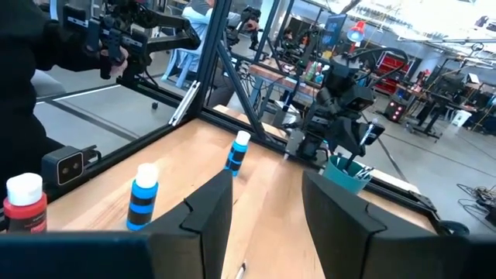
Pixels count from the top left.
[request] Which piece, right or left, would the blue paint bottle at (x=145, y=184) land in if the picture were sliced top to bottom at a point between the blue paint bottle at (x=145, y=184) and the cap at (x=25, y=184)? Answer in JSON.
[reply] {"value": "right"}
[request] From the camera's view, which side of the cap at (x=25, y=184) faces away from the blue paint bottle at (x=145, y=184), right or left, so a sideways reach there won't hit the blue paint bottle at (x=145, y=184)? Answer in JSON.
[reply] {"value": "left"}
